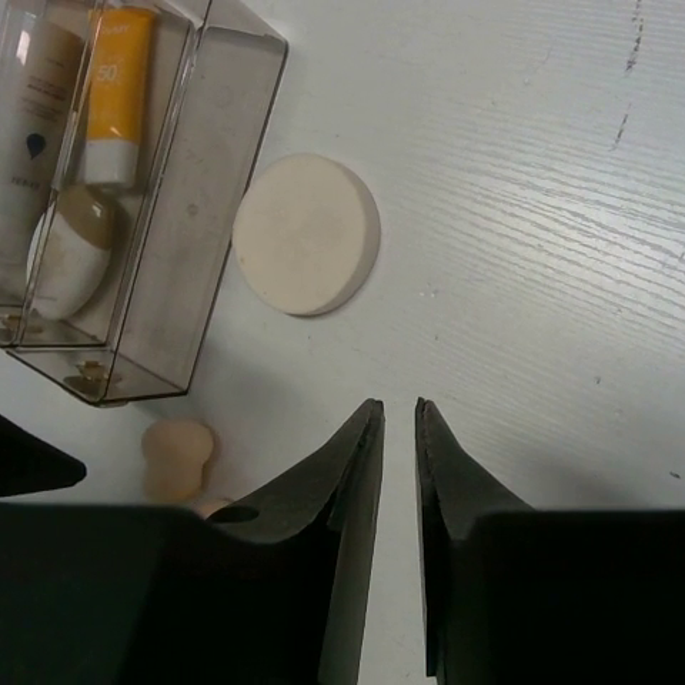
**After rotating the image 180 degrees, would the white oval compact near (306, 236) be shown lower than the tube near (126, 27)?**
No.

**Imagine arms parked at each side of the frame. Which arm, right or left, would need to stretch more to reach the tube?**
Right.

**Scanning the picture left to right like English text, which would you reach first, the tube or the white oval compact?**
The tube.

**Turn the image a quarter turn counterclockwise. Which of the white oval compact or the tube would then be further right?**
The white oval compact.

